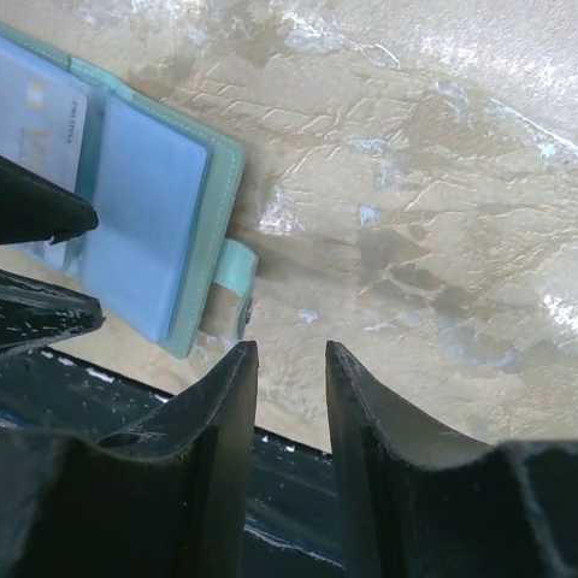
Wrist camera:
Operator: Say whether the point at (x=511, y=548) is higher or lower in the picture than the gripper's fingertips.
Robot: lower
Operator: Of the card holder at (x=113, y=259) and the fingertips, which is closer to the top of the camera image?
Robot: the card holder at (x=113, y=259)
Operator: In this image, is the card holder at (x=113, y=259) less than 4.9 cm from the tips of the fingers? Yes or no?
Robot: no
